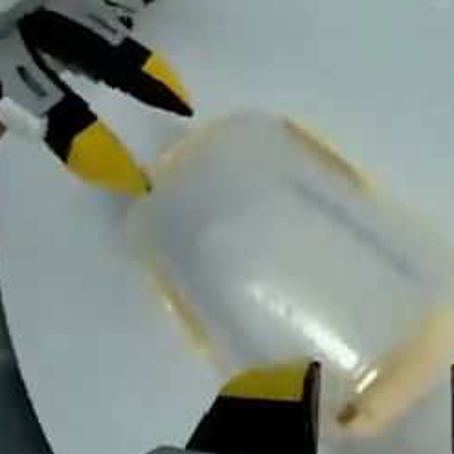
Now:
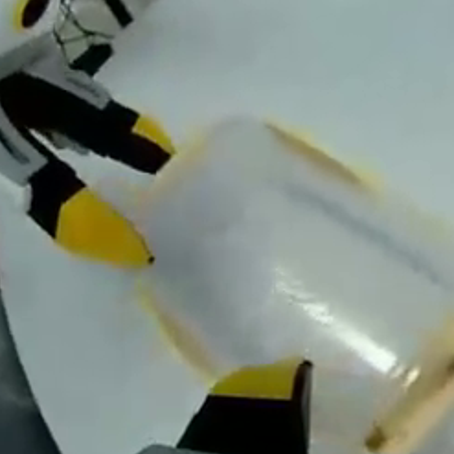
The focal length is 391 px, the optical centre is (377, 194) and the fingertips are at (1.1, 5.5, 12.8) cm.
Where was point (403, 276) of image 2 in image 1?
[391, 279]
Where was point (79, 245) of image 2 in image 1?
[88, 171]
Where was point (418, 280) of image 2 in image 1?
[404, 283]
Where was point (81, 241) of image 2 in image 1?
[90, 168]
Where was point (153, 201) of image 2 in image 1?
[162, 172]
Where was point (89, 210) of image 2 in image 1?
[99, 141]
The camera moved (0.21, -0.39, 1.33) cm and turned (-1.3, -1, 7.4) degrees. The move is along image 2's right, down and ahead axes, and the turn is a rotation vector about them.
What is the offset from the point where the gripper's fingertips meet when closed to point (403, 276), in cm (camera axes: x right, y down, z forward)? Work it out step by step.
In image 1: (391, 279)
Lens distortion: small
With the camera's turn undone = (391, 279) rotated by (1.3, 1, -7.4) degrees = (408, 267)
Disparity in y = 267 − 276 = -9 px, too small to triangulate
Estimated depth ≈ 18.9 cm
Right of the camera = (x − centre x) × depth ÷ focal length = (403 − 377) × 18.9 ÷ 391 = 1.3 cm
Down from the camera = (y − centre y) × depth ÷ focal length = (276 − 194) × 18.9 ÷ 391 = 4.0 cm
Offset = (right, down, depth) − fingertips = (1.3, 4.0, 18.9) − (1.1, 5.5, 12.8) = (0.2, -1.5, 6.1) cm
Between the fingers? no
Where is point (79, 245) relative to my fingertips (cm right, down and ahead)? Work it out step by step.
In image 1: (88, 171)
Lens distortion: too large to triangulate
Estimated depth ≈ 13.5 cm
Right of the camera ≈ -13.2 cm
Down from the camera ≈ 2.3 cm
Offset = (right, down, depth) − fingertips = (-13.2, 2.3, 13.5) − (1.1, 5.5, 12.8) = (-14.3, -3.2, 0.7) cm
Between the fingers? no
